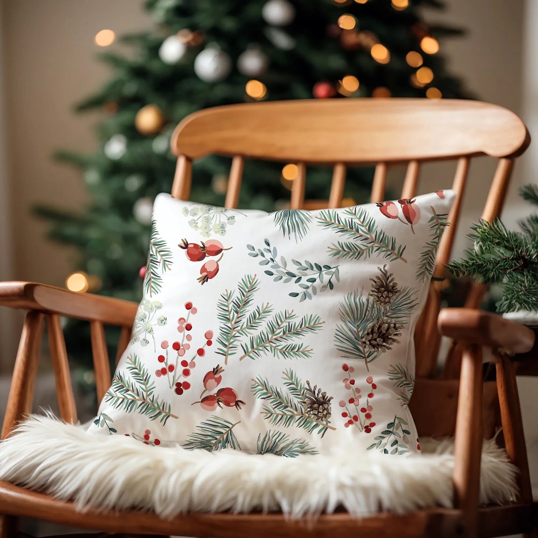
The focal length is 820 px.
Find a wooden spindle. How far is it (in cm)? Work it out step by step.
Location: (513, 424)
Edge pixels: (501, 354), (526, 502)
Span in the image = √((526 - 501)² + (502 - 354)²) = 150 px
True span ≈ 20.4 cm
Distance from the camera = focal length · true span / span in the image = 820 · 20.4 / 150 = 111.5 cm
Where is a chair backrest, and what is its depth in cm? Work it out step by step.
Location: (362, 147)
Edge pixels: (179, 125), (507, 184)
Span in the image = √((507 - 179)² + (184 - 125)²) = 333 px
True span ≈ 59.4 cm
Distance from the camera = focal length · true span / span in the image = 820 · 59.4 / 333 = 146.3 cm
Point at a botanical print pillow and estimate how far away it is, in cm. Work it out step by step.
Location: (278, 328)
Edge pixels: (100, 406), (431, 271)
Span in the image = √((431 - 100)² + (406 - 271)²) = 357 px
True span ≈ 49.5 cm
Distance from the camera = focal length · true span / span in the image = 820 · 49.5 / 357 = 113.7 cm
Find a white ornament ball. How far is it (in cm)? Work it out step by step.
Location: (212, 64)
Edge pixels: (194, 66), (231, 63)
Span in the image = √((231 - 194)² + (66 - 63)²) = 37 px
True span ≈ 8.4 cm
Distance from the camera = focal length · true span / span in the image = 820 · 8.4 / 37 = 186.2 cm
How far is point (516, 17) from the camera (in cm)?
248.1
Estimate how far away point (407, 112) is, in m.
1.44
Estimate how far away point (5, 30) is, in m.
2.54
